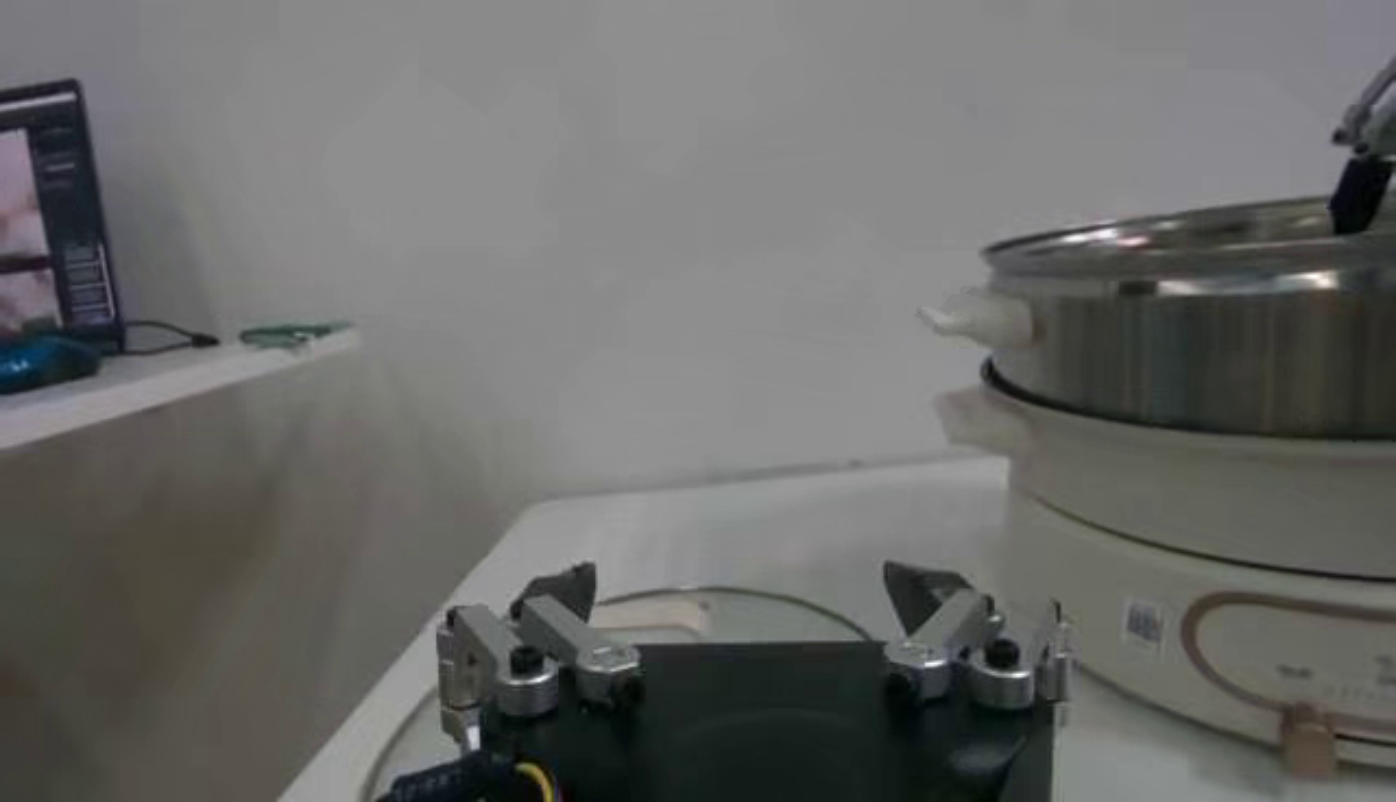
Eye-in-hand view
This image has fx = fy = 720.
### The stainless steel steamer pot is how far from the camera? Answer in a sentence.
The camera is 0.264 m from the stainless steel steamer pot.

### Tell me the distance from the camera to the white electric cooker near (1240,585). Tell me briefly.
0.287 m or so.

